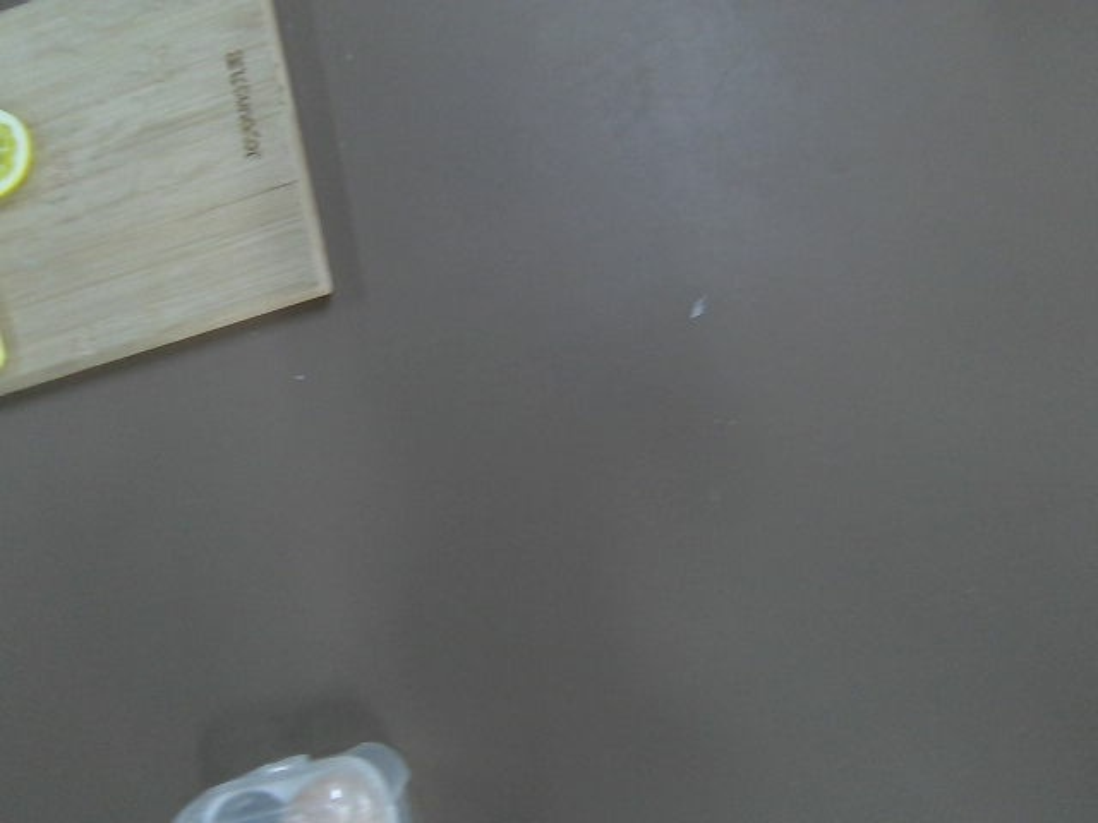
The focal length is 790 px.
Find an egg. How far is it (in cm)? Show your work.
Pixel: (340, 796)
Edge pixels: (295, 796), (381, 796)
Apparent size = 381 - 295 = 86 px
Real size ~ 4.2 cm
Distance from the camera = focal length * real size / apparent size = 790 * 4.2 / 86 = 38.6 cm
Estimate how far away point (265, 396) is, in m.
0.453
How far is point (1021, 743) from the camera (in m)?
0.371
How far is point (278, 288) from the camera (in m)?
0.444
